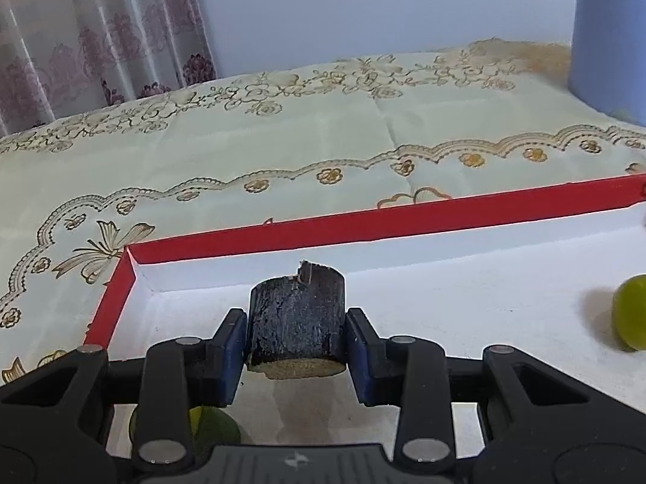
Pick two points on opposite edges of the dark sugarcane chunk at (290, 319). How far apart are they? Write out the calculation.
Physical span ≈ 2.8 cm
Opposite edges: (248, 319), (343, 319)
Span in the image = 343 - 248 = 95 px
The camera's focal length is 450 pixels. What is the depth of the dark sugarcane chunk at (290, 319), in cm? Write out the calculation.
Depth = focal length · physical span / span in the image = 450 · 2.8 / 95 = 13.3 cm
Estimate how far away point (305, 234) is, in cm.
22.4
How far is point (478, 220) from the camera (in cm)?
21.6
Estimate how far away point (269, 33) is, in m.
1.139
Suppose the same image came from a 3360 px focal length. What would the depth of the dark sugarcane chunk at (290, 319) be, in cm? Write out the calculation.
Depth = focal length · physical span / span in the image = 3360 · 2.8 / 95 = 99.0 cm
